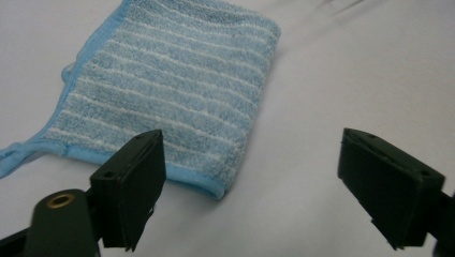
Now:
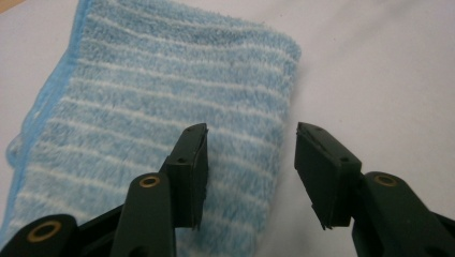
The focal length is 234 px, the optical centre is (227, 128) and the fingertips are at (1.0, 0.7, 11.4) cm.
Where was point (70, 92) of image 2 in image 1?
[115, 37]
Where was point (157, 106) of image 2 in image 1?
[179, 55]
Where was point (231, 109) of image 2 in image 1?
[229, 62]
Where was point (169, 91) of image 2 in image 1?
[188, 47]
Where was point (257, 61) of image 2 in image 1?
[250, 35]
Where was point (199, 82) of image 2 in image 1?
[210, 44]
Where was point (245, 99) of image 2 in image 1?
[239, 56]
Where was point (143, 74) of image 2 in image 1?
[171, 34]
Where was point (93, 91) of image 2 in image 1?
[133, 39]
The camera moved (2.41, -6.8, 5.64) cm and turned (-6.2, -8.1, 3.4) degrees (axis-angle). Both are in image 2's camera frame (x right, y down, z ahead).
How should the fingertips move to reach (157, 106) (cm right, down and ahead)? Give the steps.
Same point in image 1: (179, 55)
Lens distortion: small
Corrected for the turn = (179, 55) rotated by (6.2, 8.1, -3.4) degrees = (206, 30)
Shift in y = 30 - 106 = -76 px
Pixels from centre = 30 - 128 = -98 px
Depth = (focal length * move down - pixels from centre * move ahead) / shift = (234 * (-6.8) - (-98) * 5.64) / (-76) = (-1591.2 - (-552.72)) / (-76) = -1038.48 / (-76) = 13.7 cm
Right of the camera = (x - centre x) * depth / focal length = (157 - 227) * 13.7 / 234 = -4.1 cm
Down from the camera = (y - centre y) * depth / focal length = (106 - 128) * 13.7 / 234 = -1.3 cm
Offset = (right, down, depth) - fingertips = (-4.1, -1.3, 13.7) - (1.0, 0.7, 11.4) = (-5.1, -2.0, 2.3) cm
Between the fingers? no
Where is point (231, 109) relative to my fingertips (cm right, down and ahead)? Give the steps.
Same point in image 1: (229, 62)
Lens distortion: small
Corrected for the turn = (229, 62) rotated by (6.2, 8.1, -3.4) degrees = (258, 32)
Shift in y = 32 - 109 = -77 px
Pixels from centre = 32 - 128 = -96 px
Depth = (focal length * move down - pixels from centre * move ahead) / shift = (234 * (-6.8) - (-96) * 5.64) / (-77) = (-1591.2 - (-541.44)) / (-77) = -1049.76 / (-77) = 13.6 cm
Right of the camera = (x - centre x) * depth / focal length = (231 - 227) * 13.6 / 234 = 0.2 cm
Down from the camera = (y - centre y) * depth / focal length = (109 - 128) * 13.6 / 234 = -1.1 cm
Offset = (right, down, depth) - fingertips = (0.2, -1.1, 13.6) - (1.0, 0.7, 11.4) = (-0.8, -1.8, 2.2) cm
Between the fingers? no
